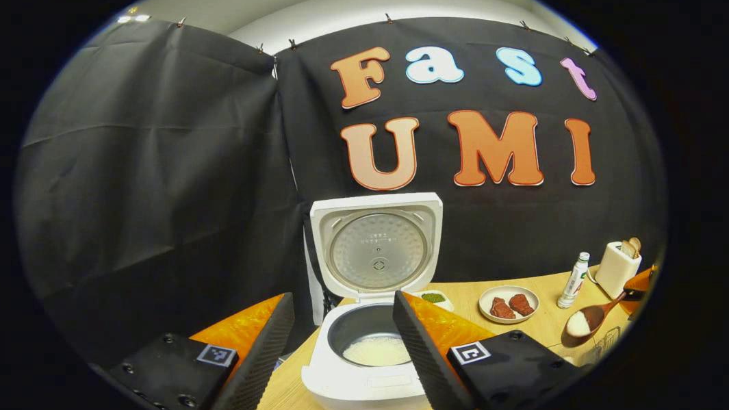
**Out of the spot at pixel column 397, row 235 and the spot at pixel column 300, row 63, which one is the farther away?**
The spot at pixel column 300, row 63.

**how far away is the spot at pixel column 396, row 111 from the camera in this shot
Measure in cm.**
Approximately 82.0 centimeters.

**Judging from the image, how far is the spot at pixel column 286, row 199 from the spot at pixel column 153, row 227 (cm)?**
Approximately 66.2 centimeters.

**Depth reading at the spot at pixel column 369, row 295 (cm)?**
Approximately 45.7 centimeters.

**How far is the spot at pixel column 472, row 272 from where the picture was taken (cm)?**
Approximately 76.1 centimeters.

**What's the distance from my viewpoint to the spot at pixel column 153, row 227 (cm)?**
Approximately 38.3 centimeters.

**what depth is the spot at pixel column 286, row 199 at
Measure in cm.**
Approximately 101.0 centimeters.

